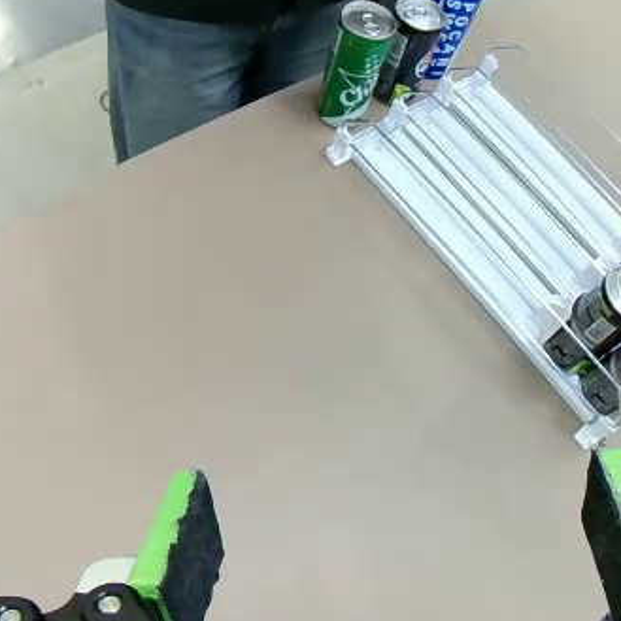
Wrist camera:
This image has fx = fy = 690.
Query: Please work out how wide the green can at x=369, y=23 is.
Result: Approx. 46 millimetres.
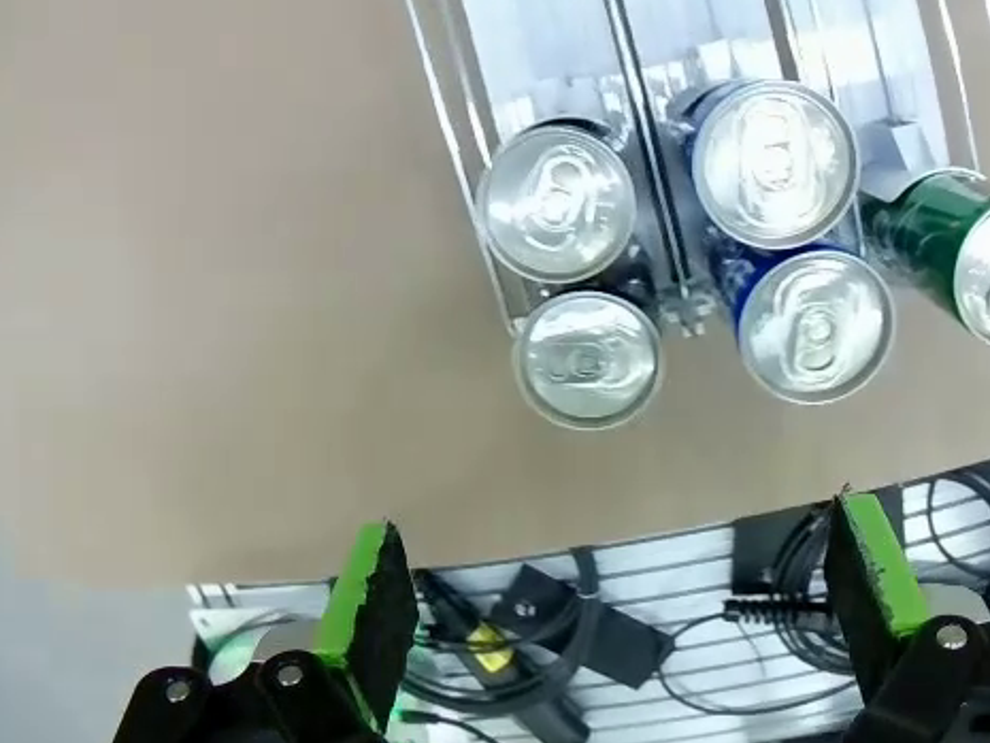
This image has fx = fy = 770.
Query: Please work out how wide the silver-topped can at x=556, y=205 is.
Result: Approx. 52 millimetres.
